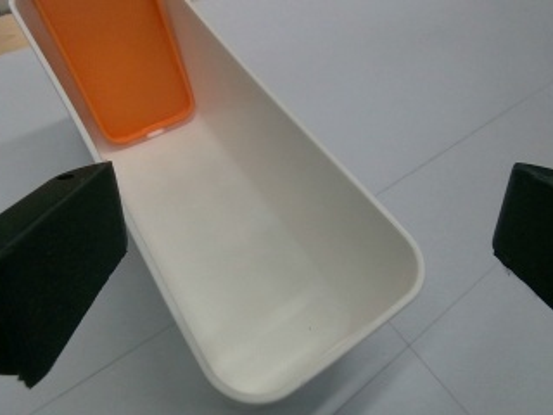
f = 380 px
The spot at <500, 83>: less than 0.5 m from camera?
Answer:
yes
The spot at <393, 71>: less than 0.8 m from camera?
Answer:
yes
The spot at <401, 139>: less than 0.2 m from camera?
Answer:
no
